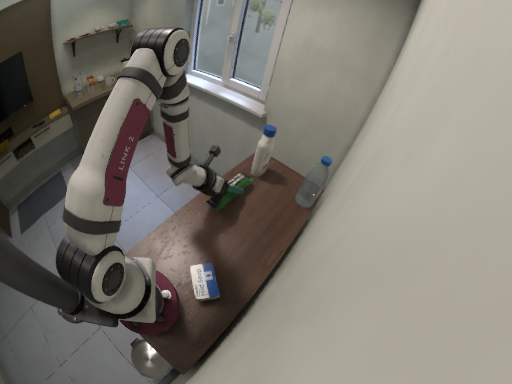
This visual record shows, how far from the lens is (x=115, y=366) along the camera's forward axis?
2.578 ft

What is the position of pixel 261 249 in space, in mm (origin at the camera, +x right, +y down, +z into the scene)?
(16, 170, 576)

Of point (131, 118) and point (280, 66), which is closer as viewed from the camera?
point (131, 118)

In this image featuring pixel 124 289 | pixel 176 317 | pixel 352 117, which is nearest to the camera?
pixel 124 289

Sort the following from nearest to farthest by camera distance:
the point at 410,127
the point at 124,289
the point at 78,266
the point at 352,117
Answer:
the point at 410,127
the point at 78,266
the point at 124,289
the point at 352,117

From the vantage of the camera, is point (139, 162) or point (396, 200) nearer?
point (396, 200)

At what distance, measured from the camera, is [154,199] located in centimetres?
180.1

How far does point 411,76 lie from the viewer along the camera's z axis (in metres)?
0.155

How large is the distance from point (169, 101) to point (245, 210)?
0.447 metres

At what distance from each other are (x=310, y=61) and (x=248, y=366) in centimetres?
122.1

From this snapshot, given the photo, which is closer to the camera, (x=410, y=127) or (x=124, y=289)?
(x=410, y=127)

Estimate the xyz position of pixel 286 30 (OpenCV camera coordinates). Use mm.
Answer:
(174, -921, 876)

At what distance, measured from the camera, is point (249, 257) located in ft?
1.812

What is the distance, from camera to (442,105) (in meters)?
0.056

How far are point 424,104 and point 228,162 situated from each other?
1.811 m

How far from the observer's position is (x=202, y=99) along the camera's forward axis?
1.570m

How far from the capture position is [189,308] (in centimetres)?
42.4

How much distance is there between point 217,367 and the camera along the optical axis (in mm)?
161

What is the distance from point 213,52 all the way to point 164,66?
153.41 inches

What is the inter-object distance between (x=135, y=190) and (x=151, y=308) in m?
1.893

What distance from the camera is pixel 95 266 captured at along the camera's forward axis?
16.2cm

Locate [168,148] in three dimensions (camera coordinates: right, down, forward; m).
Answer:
(-0.175, -0.087, 0.370)

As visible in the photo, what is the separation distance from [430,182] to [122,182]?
0.259m
